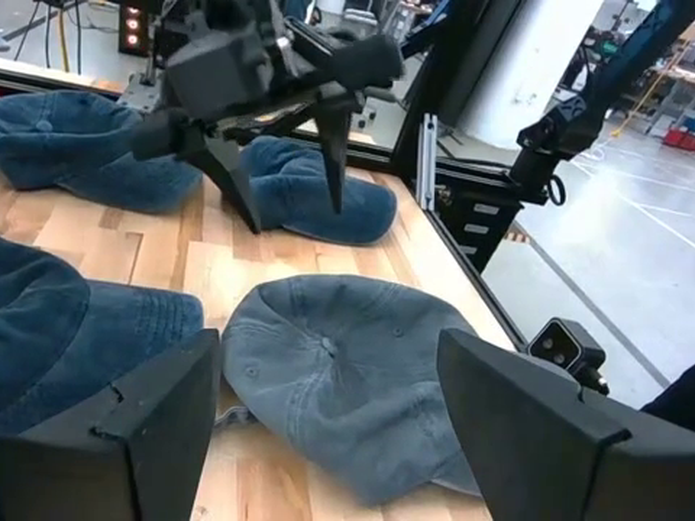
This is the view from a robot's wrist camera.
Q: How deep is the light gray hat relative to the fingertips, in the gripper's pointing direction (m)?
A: 0.204
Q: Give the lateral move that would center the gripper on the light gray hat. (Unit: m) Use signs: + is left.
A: -0.041
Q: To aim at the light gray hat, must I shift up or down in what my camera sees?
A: down
